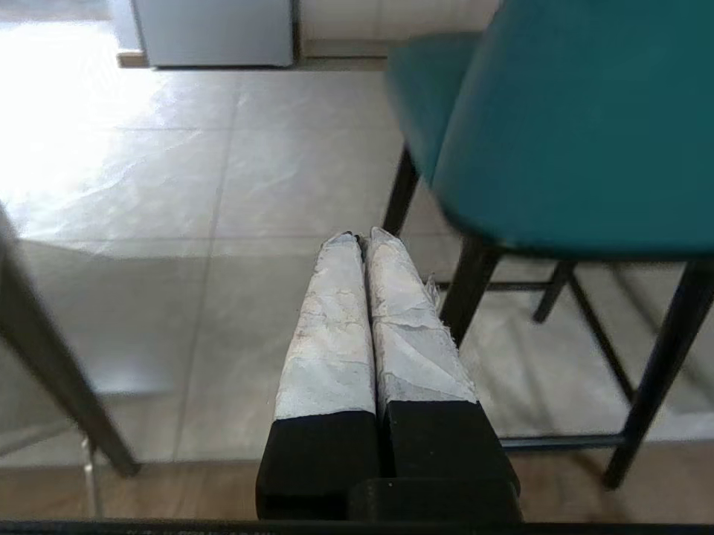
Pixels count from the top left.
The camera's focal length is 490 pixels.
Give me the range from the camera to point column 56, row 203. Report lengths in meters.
About 1.292m

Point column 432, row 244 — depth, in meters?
About 1.289m

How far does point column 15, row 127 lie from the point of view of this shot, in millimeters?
About 1578mm

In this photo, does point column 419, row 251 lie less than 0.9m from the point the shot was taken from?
No

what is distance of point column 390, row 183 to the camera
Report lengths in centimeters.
About 147.7cm

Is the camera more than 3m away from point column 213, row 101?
No

